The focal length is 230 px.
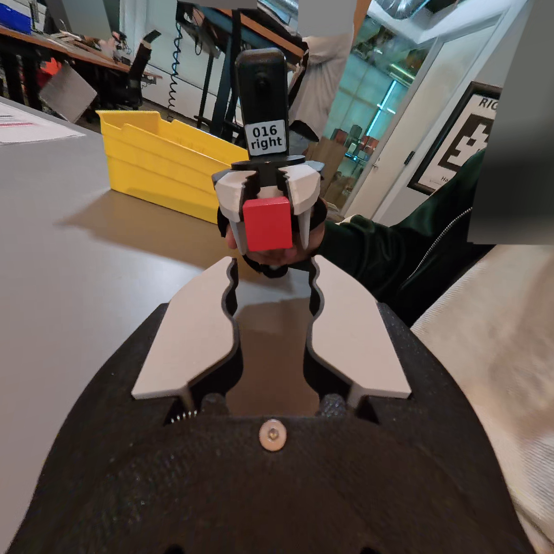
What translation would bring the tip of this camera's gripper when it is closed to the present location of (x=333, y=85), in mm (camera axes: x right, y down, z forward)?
(411, -1368, 1527)

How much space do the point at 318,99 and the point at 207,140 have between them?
1.613 meters

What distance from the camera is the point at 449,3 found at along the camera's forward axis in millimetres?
2759

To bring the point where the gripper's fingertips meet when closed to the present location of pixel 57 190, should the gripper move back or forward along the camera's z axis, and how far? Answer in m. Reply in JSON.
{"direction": "forward", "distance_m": 0.164}

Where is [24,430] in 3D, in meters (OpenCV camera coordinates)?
(-0.136, 0.083, 0.125)

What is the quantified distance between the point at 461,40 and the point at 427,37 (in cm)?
64.0

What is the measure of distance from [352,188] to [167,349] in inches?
185.81

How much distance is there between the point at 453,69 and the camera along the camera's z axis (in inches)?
102.91

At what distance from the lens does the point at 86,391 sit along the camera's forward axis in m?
0.063

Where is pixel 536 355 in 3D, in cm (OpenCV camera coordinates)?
(20.8, 6.2, 18.6)

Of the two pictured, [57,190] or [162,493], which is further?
[57,190]

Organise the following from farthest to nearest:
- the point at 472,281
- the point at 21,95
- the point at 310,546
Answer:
1. the point at 21,95
2. the point at 472,281
3. the point at 310,546

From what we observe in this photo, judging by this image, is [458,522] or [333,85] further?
[333,85]

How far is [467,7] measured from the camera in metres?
2.511

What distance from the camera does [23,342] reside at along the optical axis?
15.8cm

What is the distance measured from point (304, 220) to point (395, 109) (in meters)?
5.635

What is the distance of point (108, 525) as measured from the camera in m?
0.039

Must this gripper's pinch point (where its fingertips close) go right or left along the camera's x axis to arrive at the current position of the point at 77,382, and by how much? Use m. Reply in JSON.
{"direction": "left", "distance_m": 0.128}

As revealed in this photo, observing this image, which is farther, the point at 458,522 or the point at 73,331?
the point at 73,331

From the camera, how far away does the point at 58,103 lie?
2268 mm

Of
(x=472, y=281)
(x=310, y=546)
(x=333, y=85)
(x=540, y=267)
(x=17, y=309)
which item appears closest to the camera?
(x=310, y=546)

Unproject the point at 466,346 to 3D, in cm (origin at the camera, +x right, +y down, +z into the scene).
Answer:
(18.5, 6.8, 22.7)

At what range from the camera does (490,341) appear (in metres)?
0.214

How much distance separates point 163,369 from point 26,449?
0.127 m

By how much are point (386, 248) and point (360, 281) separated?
0.206 feet

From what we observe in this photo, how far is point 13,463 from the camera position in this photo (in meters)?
0.115

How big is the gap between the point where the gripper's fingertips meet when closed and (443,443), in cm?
11.0
